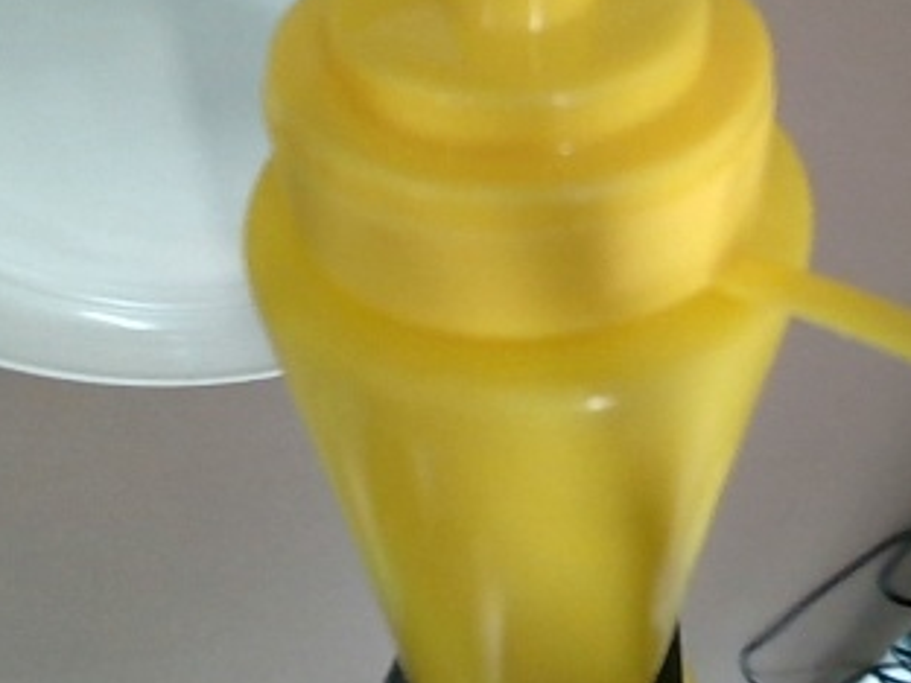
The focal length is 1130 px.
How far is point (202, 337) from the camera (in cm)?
36.5
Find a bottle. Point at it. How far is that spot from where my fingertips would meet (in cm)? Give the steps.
Where the fingertips would meet: at (554, 655), depth ~ 16.4 cm
Bottle: at (527, 144), depth ~ 7.4 cm
Ahead = object depth - fingertip depth = 7.4 - 16.4 = -9.0 cm
Right of the fingertips ~ 0.4 cm
Down from the fingertips ~ -6.6 cm
Straight-line distance = sqrt(ahead**2 + right**2 + down**2) = sqrt((-9.0)**2 + 0.4**2 + (-6.6)**2) = 11.2 cm
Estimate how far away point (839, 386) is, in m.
0.529
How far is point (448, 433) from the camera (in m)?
0.080
